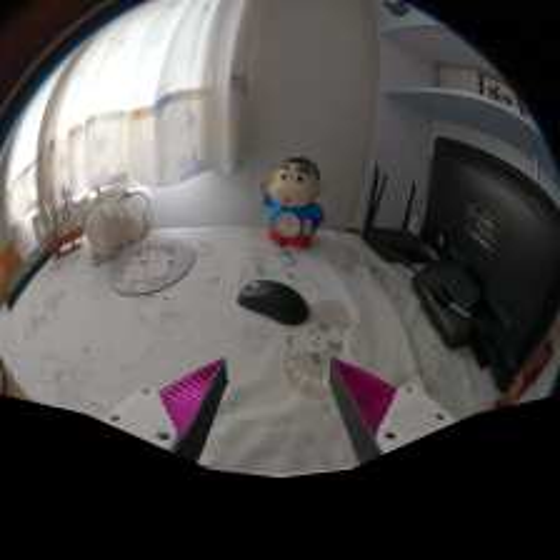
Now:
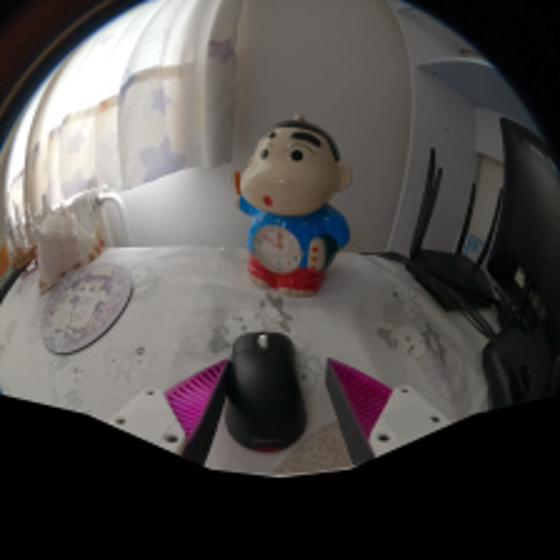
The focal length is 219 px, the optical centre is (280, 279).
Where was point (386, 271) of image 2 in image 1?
[348, 239]
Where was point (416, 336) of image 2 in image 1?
[366, 270]
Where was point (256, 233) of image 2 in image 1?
[275, 217]
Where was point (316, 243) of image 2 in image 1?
[308, 221]
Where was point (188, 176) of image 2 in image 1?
[208, 177]
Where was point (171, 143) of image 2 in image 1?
[197, 152]
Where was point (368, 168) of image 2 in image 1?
[339, 173]
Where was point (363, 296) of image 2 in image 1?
[334, 251]
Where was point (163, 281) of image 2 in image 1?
[215, 245]
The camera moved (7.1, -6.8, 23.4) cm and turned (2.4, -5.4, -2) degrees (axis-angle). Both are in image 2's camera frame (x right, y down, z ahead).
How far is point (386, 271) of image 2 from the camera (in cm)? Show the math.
Match in image 1: (348, 239)
Lens distortion: too large to triangulate
Depth by eye ~ 35.9 cm
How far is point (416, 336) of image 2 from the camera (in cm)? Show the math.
Match in image 1: (366, 270)
Lens distortion: too large to triangulate
Depth by eye ~ 24.1 cm
